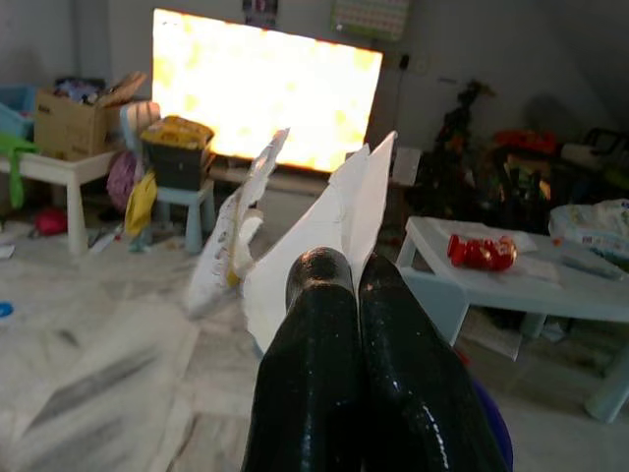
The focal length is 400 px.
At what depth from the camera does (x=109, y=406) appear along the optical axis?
41.45 inches

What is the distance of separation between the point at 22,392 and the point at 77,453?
263 millimetres

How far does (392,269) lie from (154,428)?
114.1 centimetres

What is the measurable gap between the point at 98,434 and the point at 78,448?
0.162 ft

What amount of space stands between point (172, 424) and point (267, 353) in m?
1.15

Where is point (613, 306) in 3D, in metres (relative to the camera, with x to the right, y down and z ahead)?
(0.818, 0.208, 1.096)

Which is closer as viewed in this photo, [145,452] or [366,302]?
[366,302]

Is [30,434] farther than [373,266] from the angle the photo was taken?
Yes

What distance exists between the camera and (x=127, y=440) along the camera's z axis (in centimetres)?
97.9

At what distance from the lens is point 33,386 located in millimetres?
1072

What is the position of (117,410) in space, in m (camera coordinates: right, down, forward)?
(-0.526, 0.473, 1.048)

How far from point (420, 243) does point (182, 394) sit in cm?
85.5

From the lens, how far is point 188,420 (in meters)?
1.06

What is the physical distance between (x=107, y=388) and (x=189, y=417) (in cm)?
24.9

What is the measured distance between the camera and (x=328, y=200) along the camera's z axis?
0.459ft

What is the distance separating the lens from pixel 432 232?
4.497ft

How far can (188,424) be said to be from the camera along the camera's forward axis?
1047 millimetres

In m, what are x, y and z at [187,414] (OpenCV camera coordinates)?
(-0.350, 0.494, 1.070)

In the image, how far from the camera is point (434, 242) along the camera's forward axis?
4.219 feet

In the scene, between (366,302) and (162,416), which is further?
(162,416)

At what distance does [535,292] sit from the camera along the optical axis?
3.554 ft
